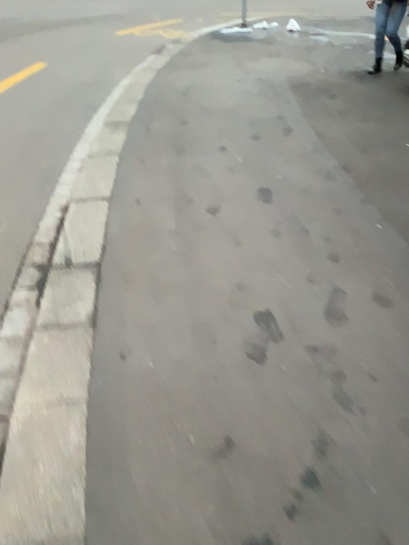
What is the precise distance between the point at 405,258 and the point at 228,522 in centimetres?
169

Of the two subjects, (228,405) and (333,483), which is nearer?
(333,483)

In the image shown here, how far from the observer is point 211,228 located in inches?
115

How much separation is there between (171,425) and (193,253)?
1181mm

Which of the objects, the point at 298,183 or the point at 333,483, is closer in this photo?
the point at 333,483

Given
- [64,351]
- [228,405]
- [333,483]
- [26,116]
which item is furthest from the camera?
[26,116]

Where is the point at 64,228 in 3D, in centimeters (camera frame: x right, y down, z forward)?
(-81, -25, 305)

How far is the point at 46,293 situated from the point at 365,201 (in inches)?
76.9

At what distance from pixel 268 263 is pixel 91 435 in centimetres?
126

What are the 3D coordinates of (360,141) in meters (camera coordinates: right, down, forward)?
(1.27, -1.07, 4.25)

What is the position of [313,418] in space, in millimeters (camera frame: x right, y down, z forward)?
(351, 469, 1687)

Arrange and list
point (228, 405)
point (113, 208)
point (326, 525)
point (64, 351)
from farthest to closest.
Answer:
point (113, 208)
point (64, 351)
point (228, 405)
point (326, 525)

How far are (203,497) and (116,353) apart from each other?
0.74 meters

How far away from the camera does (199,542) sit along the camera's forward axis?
133cm

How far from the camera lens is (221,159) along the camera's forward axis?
3.93 m

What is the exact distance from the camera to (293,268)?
2523mm

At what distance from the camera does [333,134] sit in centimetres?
442

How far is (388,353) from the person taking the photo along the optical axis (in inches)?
77.0

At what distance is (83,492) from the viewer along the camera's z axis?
148 centimetres

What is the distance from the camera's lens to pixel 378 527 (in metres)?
1.36

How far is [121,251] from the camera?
2.77 meters

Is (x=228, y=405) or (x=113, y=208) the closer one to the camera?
(x=228, y=405)

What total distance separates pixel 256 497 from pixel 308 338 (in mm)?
757
